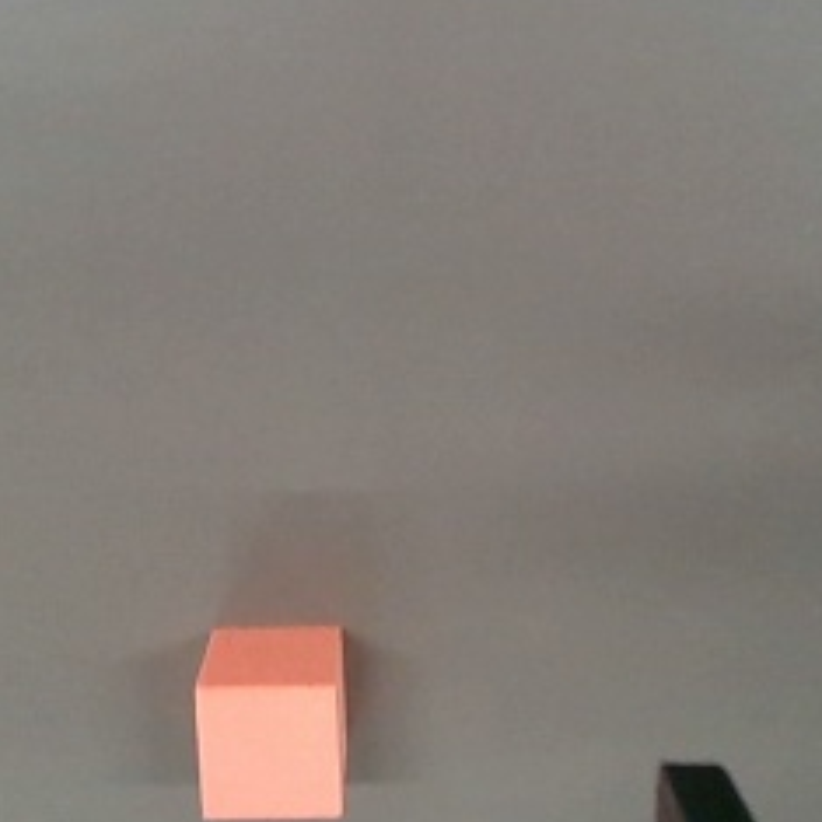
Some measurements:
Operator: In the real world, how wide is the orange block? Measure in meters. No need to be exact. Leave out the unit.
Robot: 0.06
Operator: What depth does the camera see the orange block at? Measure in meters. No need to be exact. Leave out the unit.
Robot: 0.58
